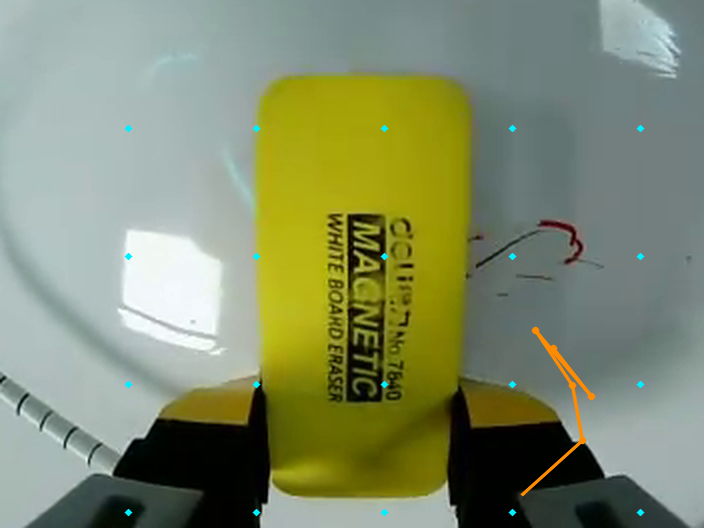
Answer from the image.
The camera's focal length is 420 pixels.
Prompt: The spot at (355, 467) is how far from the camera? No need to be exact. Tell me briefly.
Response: About 95 millimetres.

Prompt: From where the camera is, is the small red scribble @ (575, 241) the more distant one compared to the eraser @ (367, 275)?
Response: yes

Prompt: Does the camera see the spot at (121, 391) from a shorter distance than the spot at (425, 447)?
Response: no

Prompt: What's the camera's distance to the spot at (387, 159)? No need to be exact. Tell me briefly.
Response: Around 83 millimetres.

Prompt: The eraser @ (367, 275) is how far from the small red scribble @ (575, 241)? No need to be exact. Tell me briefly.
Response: Roughly 74 millimetres.

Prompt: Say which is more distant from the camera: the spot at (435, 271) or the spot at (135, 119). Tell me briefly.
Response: The spot at (135, 119) is more distant.

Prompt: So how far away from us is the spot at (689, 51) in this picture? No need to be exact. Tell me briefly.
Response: Approximately 106 millimetres.

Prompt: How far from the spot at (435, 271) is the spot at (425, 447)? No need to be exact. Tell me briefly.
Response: Roughly 44 millimetres.

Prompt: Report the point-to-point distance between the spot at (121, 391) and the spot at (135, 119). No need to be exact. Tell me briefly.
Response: Somewhere around 95 millimetres.

